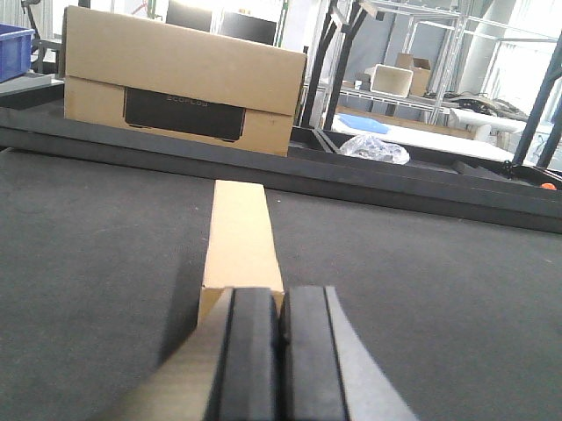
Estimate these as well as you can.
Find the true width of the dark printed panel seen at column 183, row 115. about 7 cm
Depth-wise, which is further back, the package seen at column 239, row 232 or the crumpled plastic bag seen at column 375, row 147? the crumpled plastic bag
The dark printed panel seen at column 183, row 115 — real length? about 25 cm
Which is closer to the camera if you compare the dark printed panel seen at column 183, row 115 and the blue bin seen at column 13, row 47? the dark printed panel
